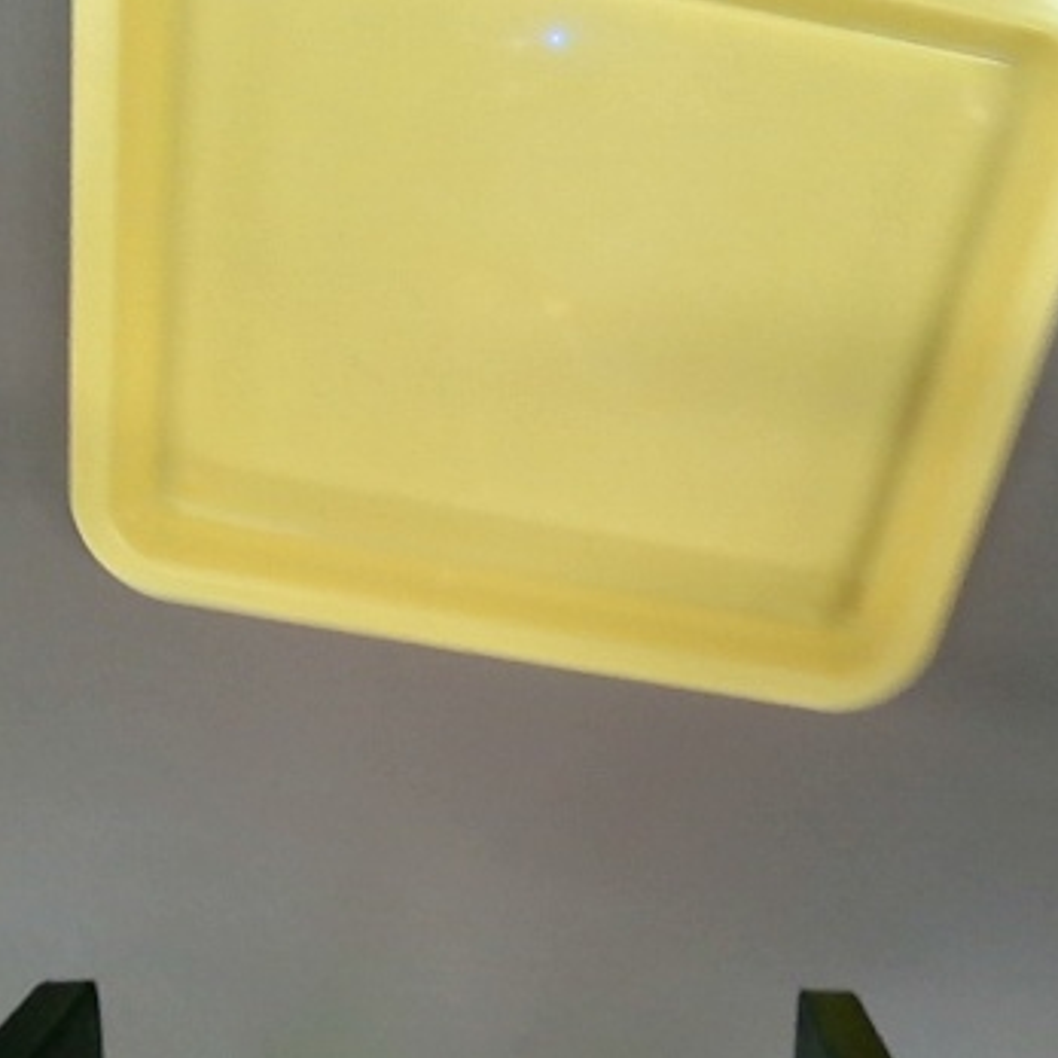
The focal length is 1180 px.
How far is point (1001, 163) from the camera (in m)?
0.40
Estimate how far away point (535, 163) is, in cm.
40.7
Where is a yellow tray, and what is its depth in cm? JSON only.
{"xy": [577, 260], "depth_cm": 42.1}
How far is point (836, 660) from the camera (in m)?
0.47
